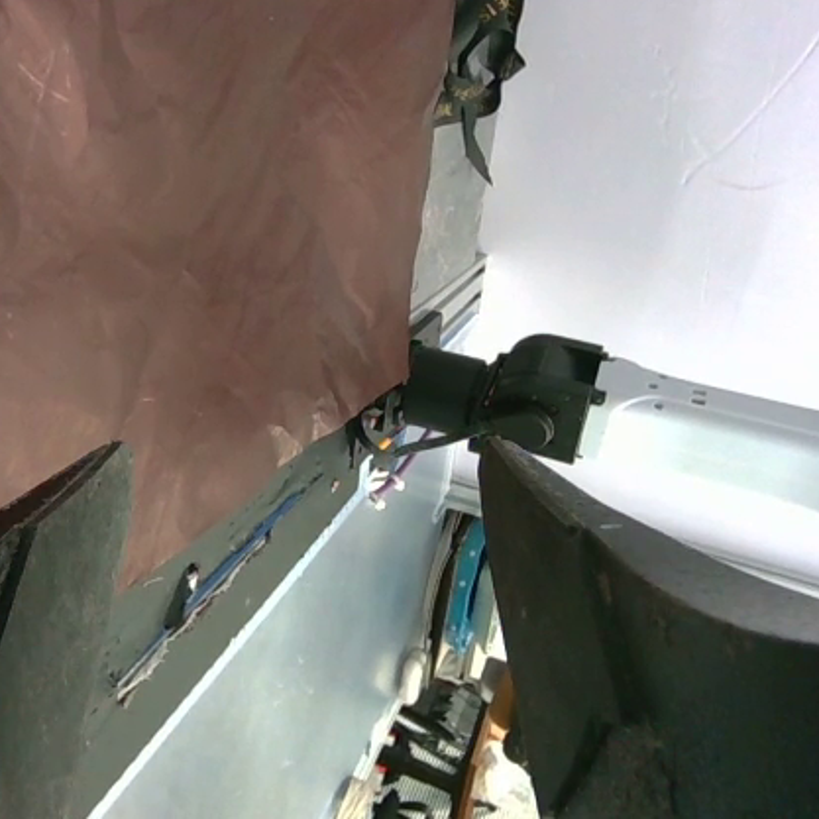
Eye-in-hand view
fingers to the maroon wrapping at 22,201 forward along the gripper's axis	0.085m
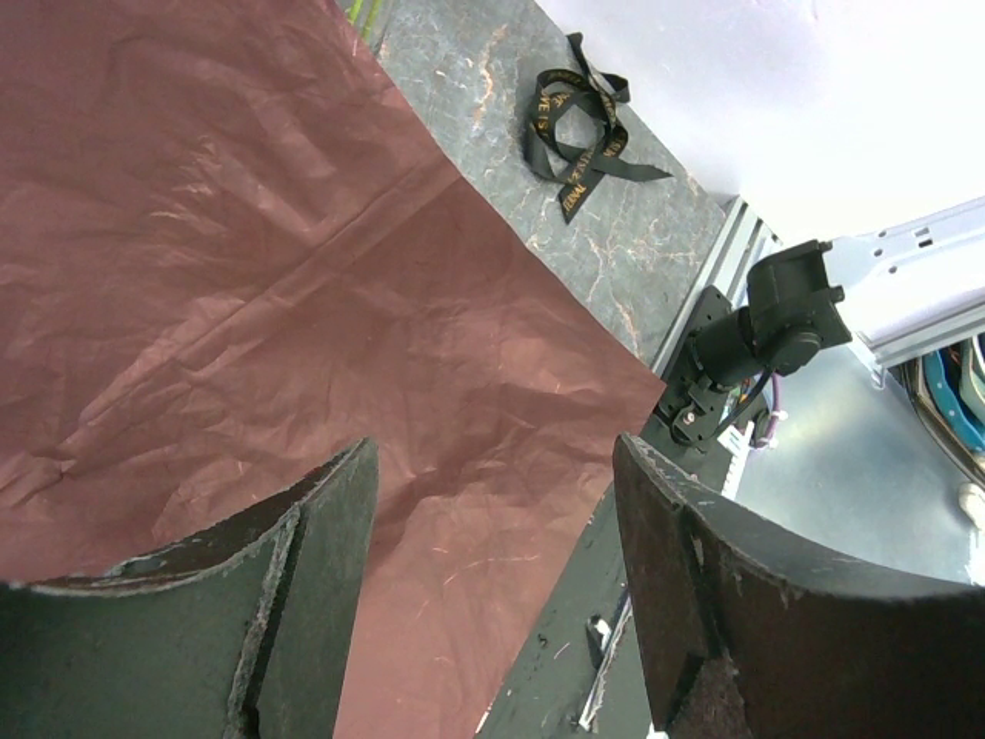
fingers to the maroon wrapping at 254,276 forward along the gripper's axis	0.205m
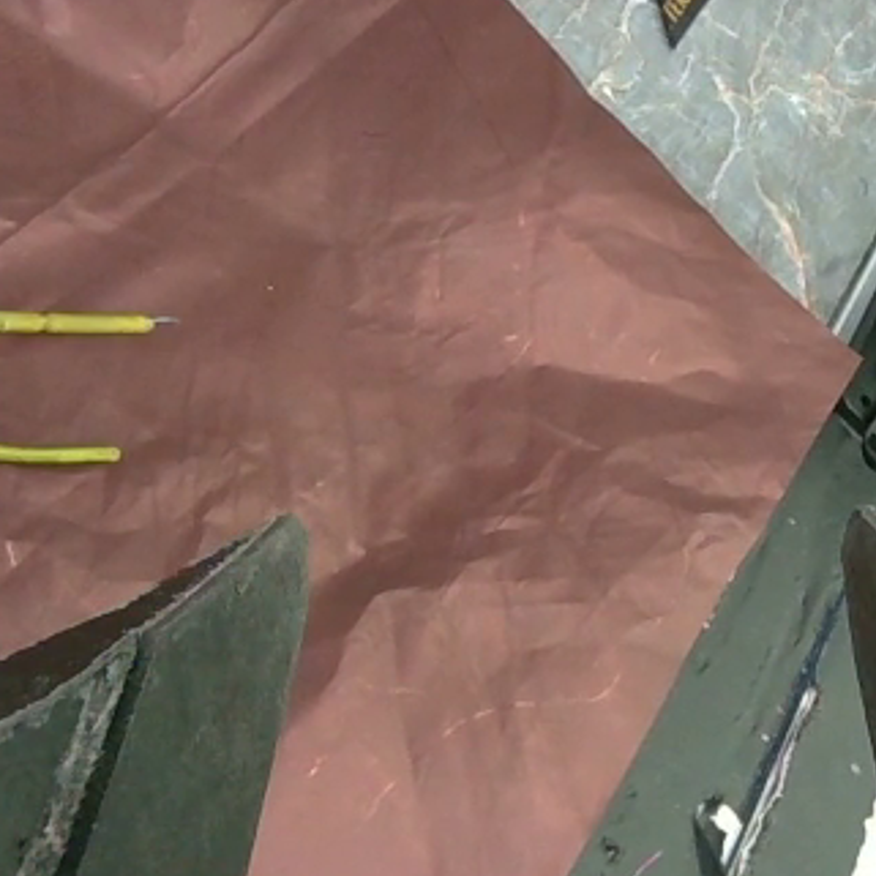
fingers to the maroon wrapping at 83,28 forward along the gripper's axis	0.246m
